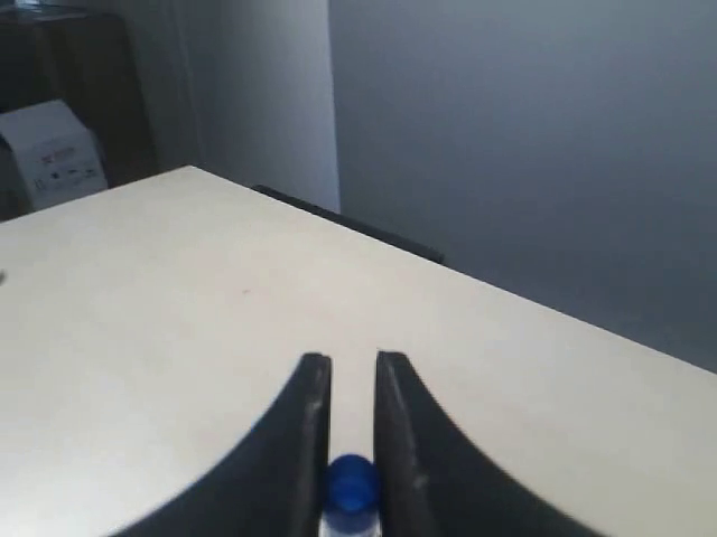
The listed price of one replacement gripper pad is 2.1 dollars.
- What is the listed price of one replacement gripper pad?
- 2.1 dollars
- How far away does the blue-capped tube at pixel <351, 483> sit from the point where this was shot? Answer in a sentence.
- The camera is separated from the blue-capped tube at pixel <351, 483> by 10.2 cm.
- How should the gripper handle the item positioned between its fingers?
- It should close its fingers gently and evenly around the item, keeping it upright.
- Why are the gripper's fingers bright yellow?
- They are black, not yellow.
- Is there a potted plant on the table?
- No, there is no potted plant on the table.
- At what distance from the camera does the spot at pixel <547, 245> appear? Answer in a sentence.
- The distance from the camera to the spot at pixel <547, 245> comes out to 89.0 cm.
